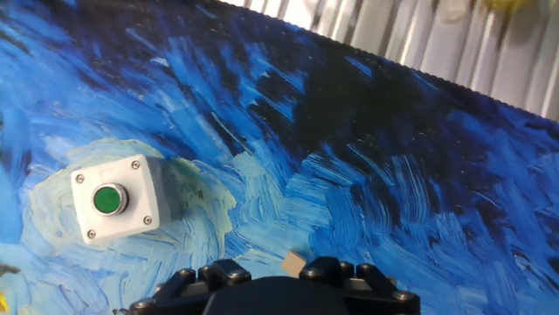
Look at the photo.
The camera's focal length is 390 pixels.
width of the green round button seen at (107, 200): 2 cm.
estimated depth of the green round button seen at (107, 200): 34 cm.
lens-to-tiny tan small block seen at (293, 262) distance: 39 cm.
